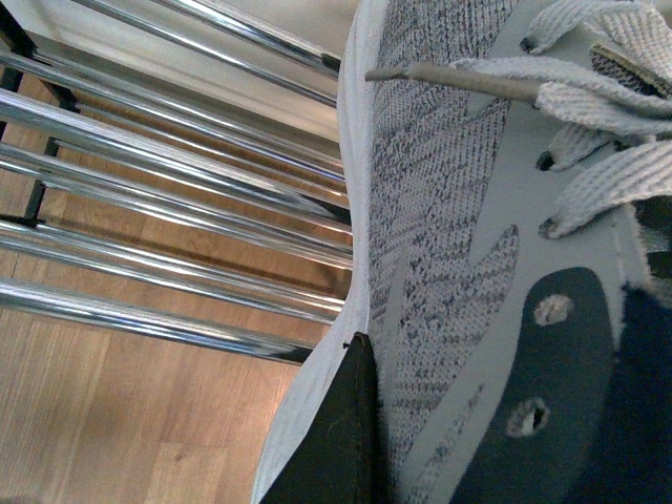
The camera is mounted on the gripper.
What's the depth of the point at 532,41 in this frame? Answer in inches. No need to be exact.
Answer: 3 inches
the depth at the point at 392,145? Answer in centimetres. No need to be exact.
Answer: 10 centimetres
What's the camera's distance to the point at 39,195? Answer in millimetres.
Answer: 521 millimetres
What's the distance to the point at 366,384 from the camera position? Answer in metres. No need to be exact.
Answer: 0.08 metres
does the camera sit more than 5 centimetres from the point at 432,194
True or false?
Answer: true
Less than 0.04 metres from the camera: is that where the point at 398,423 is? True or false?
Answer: false
